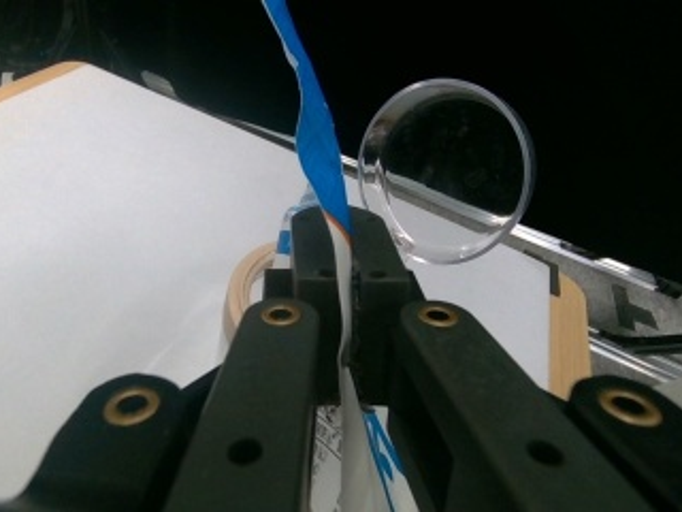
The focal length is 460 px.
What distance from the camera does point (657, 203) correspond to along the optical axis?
1.027 meters

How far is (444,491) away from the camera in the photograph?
0.067 m

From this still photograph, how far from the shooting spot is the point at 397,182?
22.9 centimetres

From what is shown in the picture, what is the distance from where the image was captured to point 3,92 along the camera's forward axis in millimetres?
401

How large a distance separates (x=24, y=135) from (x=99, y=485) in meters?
0.420

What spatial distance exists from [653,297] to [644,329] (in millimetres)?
194

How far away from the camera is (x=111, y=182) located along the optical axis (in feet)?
1.171

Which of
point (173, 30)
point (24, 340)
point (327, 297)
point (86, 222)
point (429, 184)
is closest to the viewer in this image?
point (327, 297)

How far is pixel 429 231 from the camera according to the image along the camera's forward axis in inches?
8.69

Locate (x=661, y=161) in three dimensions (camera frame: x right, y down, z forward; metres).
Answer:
(0.629, -0.187, 0.960)

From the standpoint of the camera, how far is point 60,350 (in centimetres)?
25.1

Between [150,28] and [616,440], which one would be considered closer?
[616,440]

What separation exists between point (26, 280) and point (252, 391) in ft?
0.933

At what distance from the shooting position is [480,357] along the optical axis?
0.228 ft

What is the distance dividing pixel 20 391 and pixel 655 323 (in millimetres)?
1684

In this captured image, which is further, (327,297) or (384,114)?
(384,114)

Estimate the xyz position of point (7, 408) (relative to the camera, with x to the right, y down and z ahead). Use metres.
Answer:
(-0.171, 0.078, 0.222)

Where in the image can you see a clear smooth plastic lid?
(446, 169)
